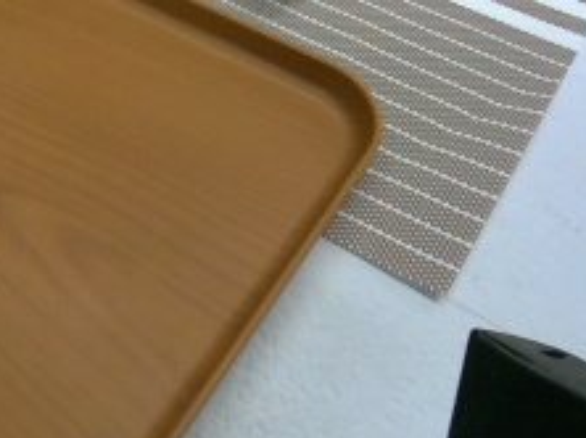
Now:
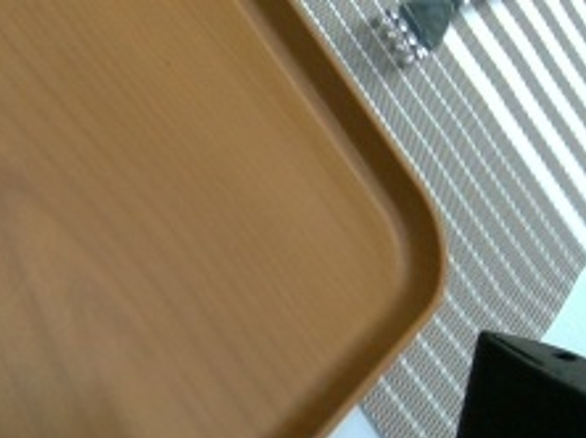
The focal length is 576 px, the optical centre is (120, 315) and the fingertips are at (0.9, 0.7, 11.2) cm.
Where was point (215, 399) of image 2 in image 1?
[198, 278]
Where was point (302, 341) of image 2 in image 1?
[266, 215]
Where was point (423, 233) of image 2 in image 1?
[351, 96]
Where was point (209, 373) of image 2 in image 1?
[187, 261]
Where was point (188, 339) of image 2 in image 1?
[162, 243]
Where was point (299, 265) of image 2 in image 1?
[245, 163]
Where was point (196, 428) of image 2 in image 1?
[187, 302]
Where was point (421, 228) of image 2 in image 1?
[347, 93]
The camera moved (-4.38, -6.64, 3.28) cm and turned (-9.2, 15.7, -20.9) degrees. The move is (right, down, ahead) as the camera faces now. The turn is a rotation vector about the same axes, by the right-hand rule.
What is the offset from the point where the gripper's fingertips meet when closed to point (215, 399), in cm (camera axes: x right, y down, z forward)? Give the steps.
In image 1: (198, 278)
Lens distortion: small
Without the rotation = (198, 278) rotated by (9.2, -15.7, 20.9) degrees = (68, 187)
Shift in y = 187 - 399 = -212 px
Pixels from centre = 187 - 315 = -128 px
Depth = (focal length · move down - pixels from centre · move ahead) / shift = (576 · (-6.64) - (-128) · 3.28) / (-212) = (-3824.64 - (-419.84)) / (-212) = -3404.8 / (-212) = 16.1 cm
Right of the camera = (x - centre x) · depth / focal length = (215 - 120) · 16.1 / 576 = 2.7 cm
Down from the camera = (y - centre y) · depth / focal length = (399 - 315) · 16.1 / 576 = 2.3 cm
From the fingertips = (right, down, depth) - fingertips = (2.7, 2.3, 16.1) - (0.9, 0.7, 11.2) = (1.8, 1.6, 4.9) cm
Would closing now pinch that exact spot? no
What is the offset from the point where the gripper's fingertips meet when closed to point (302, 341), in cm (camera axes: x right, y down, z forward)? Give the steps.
In image 1: (266, 215)
Lens distortion: small
Without the rotation = (266, 215) rotated by (9.2, -15.7, 20.9) degrees = (153, 155)
Shift in y = 155 - 341 = -186 px
Pixels from centre = 155 - 315 = -160 px
Depth = (focal length · move down - pixels from centre · move ahead) / shift = (576 · (-6.64) - (-160) · 3.28) / (-186) = (-3824.64 - (-524.8)) / (-186) = -3299.84 / (-186) = 17.7 cm
Right of the camera = (x - centre x) · depth / focal length = (302 - 120) · 17.7 / 576 = 5.6 cm
Down from the camera = (y - centre y) · depth / focal length = (341 - 315) · 17.7 / 576 = 0.8 cm
From the fingertips = (right, down, depth) - fingertips = (5.6, 0.8, 17.7) - (0.9, 0.7, 11.2) = (4.7, 0.1, 6.5) cm
Would closing now pinch that exact spot? no
